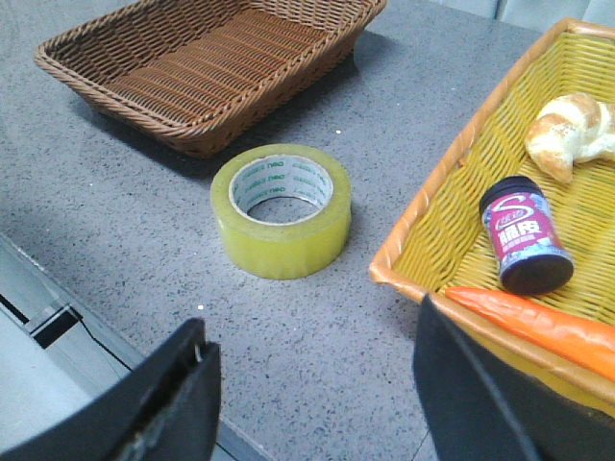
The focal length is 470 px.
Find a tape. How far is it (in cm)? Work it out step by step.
Pixel: (272, 250)
Endpoints: (213, 211), (350, 211)
Span in pixels = 350 - 213 = 137 px
Actual span ≈ 10.3 cm
Distance from the camera = focal length · actual span / span in pixels = 470 · 10.3 / 137 = 35.3 cm
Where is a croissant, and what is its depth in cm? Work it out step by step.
Pixel: (571, 132)
Endpoints: (569, 94), (569, 181)
Span in pixels = 181 - 94 = 87 px
Actual span ≈ 8.1 cm
Distance from the camera = focal length · actual span / span in pixels = 470 · 8.1 / 87 = 43.8 cm
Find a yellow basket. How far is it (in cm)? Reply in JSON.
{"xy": [436, 249], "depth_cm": 34.4}
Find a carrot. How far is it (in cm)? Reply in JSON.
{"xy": [581, 340], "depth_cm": 28.7}
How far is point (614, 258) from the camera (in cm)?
36.9
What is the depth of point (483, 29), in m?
0.649
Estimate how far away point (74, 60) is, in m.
0.514
